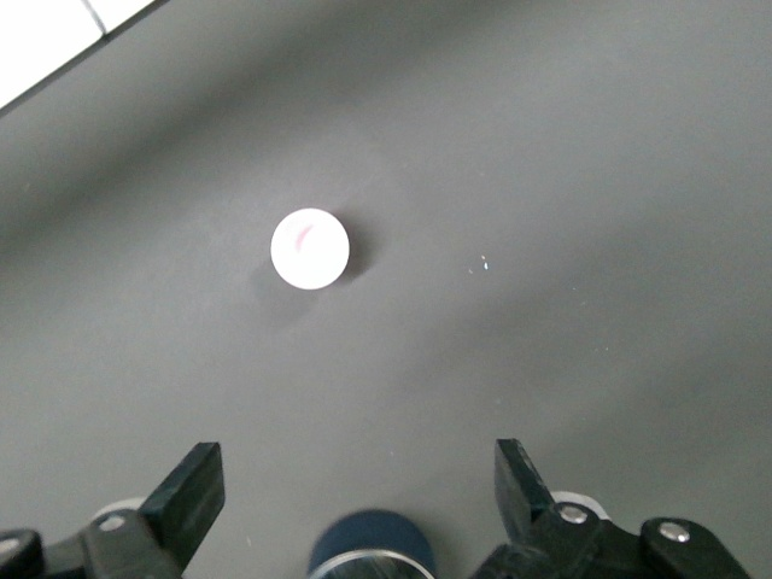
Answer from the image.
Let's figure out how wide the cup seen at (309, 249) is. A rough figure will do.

78mm

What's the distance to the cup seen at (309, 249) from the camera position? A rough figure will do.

482mm

